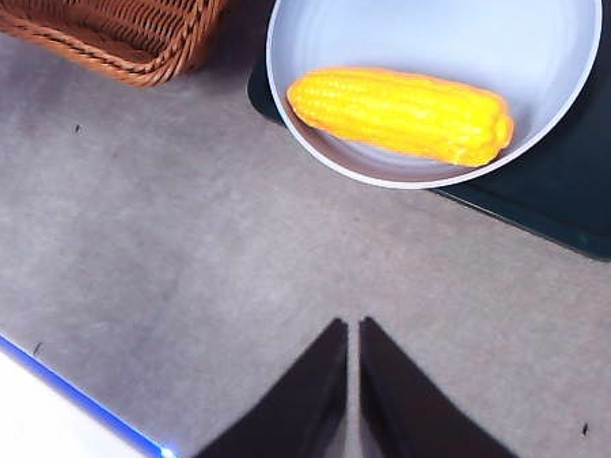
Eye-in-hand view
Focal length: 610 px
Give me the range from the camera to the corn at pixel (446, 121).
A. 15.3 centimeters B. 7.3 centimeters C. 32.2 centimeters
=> C.
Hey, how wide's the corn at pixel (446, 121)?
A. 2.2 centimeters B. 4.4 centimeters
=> B.
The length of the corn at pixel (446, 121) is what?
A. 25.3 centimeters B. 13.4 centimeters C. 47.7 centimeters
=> B.
